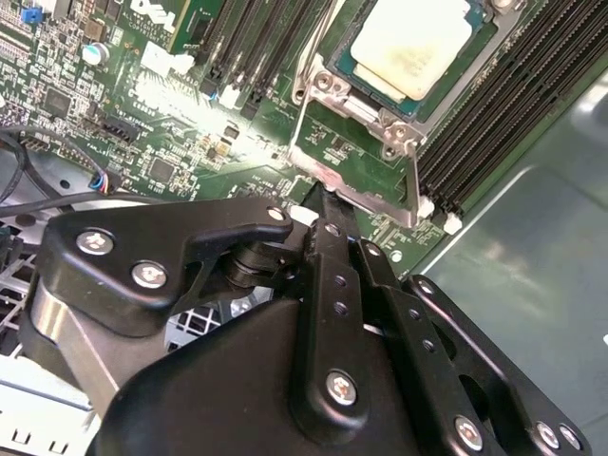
does the camera sit more than 30 cm from the spot at [270, 94]
[A] Yes
[B] No
=> [B]
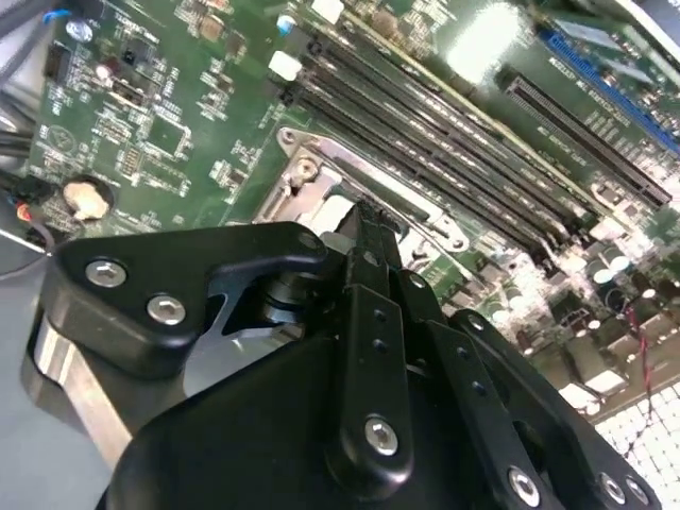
does the camera sit more than 40 cm from the spot at [411, 78]
[A] Yes
[B] No
=> [B]
